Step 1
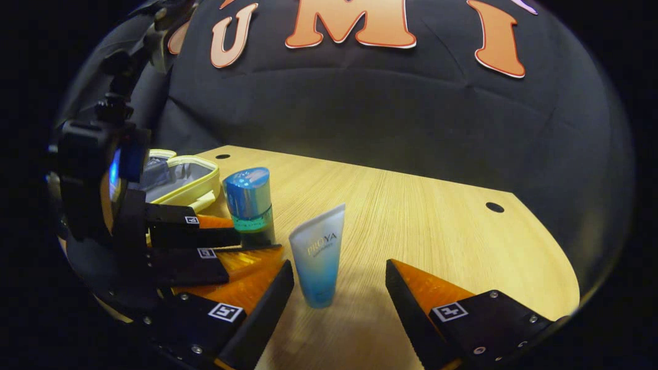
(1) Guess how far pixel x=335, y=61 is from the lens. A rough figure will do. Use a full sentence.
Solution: Measured from the camera, pixel x=335, y=61 is 17in away.
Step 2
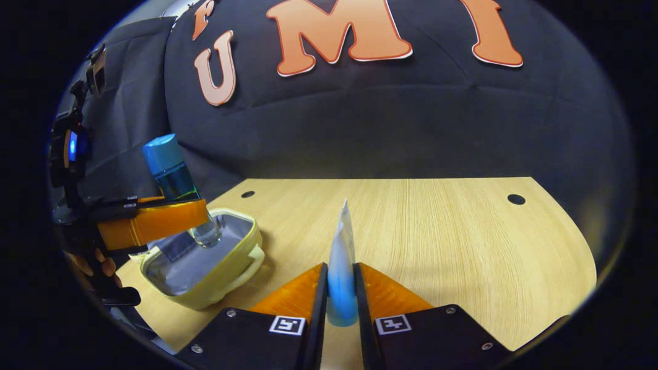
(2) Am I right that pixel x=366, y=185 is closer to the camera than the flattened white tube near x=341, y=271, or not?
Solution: no
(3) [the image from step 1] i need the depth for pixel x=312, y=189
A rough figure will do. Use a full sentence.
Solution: The distance from the camera to pixel x=312, y=189 comes out to 17in.
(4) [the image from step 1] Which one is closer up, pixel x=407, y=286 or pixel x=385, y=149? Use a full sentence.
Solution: Between pixel x=407, y=286 and pixel x=385, y=149, the one more in the foreground is pixel x=407, y=286.
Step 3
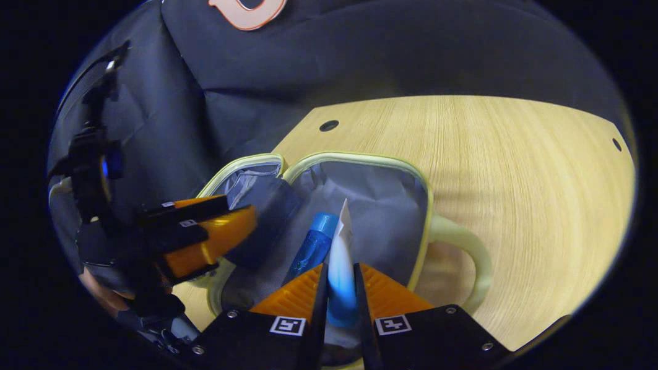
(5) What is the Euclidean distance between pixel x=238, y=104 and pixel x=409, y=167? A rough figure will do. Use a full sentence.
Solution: The actual distance between pixel x=238, y=104 and pixel x=409, y=167 is close to 25in.
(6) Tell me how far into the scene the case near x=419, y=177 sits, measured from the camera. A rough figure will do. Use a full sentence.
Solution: The z-distance from the camera to the case near x=419, y=177 is 8in.
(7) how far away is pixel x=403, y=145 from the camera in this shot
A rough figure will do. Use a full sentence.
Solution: As far as I can tell, pixel x=403, y=145 is 14in from the camera.
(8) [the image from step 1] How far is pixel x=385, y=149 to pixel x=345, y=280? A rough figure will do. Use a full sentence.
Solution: distance from pixel x=385, y=149 to pixel x=345, y=280 is roughly 16in
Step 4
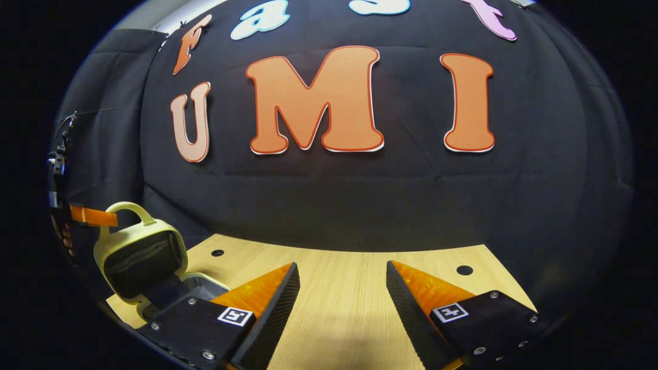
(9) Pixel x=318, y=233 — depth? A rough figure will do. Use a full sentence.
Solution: Seen from the camera, pixel x=318, y=233 lies at a depth of 23in.
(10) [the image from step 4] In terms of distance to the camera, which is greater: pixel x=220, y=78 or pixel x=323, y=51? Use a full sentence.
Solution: Between pixel x=220, y=78 and pixel x=323, y=51, the more distant from the lens is pixel x=220, y=78.
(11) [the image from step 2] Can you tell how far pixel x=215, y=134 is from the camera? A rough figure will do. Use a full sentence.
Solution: The estimated depth of pixel x=215, y=134 from the camera is 27in.
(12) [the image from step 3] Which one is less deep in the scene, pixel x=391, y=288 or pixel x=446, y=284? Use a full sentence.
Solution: Comparing pixel x=391, y=288 and pixel x=446, y=284, the smaller distance from the camera belongs to pixel x=391, y=288.
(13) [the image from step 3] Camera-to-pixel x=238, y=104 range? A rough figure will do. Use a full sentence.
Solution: Looking through the camera, pixel x=238, y=104 is about 23in away.
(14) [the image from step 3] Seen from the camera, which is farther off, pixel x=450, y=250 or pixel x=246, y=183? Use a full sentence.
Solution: Out of pixel x=450, y=250 and pixel x=246, y=183, the one further from the camera is pixel x=246, y=183.
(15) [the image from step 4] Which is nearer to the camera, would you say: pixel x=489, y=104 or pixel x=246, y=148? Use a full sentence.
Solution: Between pixel x=489, y=104 and pixel x=246, y=148, the one more in the foreground is pixel x=489, y=104.
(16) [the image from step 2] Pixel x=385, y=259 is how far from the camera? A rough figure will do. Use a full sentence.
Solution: Pixel x=385, y=259 is at a depth of 12in.
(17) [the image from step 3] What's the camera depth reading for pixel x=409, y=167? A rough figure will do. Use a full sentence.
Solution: Pixel x=409, y=167 lies at roughly 9in from the camera.
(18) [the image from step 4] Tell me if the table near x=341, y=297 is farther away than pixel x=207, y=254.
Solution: no
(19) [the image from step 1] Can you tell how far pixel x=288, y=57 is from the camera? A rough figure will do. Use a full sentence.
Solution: In camera coordinates, pixel x=288, y=57 has a depth of 18in.
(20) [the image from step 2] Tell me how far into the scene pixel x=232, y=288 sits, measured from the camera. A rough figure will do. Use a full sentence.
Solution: The depth at pixel x=232, y=288 is 11in.
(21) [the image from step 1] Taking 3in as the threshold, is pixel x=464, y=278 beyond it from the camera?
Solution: yes
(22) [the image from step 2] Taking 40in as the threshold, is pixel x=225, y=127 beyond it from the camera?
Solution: no
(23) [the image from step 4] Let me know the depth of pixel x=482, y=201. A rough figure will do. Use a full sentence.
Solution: Looking through the camera, pixel x=482, y=201 is about 17in away.
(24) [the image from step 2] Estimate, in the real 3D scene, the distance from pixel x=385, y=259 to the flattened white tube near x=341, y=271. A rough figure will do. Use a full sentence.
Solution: The vector from pixel x=385, y=259 to the flattened white tube near x=341, y=271 has a length of 9in.
